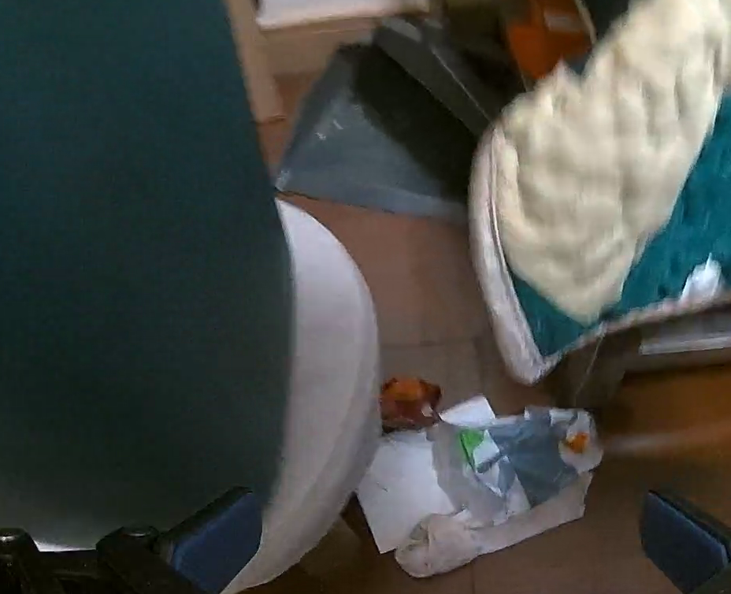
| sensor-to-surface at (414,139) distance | 0.631 m |
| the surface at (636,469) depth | 0.421 m |
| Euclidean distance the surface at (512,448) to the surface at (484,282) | 0.238 m |
